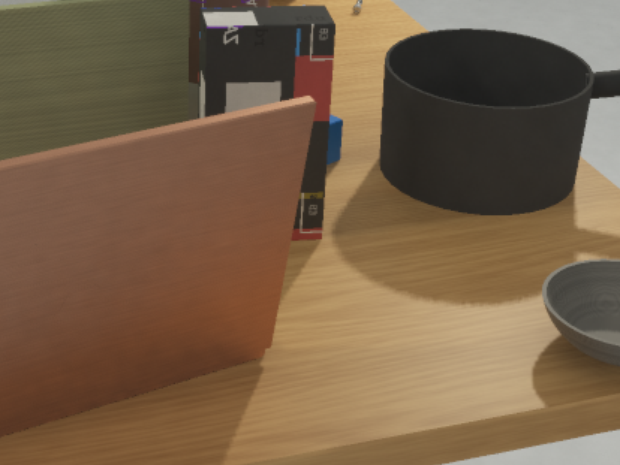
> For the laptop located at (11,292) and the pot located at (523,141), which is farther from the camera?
The pot.
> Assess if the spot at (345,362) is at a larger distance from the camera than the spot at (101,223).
Yep.
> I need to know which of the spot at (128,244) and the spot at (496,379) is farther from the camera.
The spot at (496,379).
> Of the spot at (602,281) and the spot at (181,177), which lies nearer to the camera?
The spot at (181,177).
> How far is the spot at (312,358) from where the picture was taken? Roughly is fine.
95 centimeters.
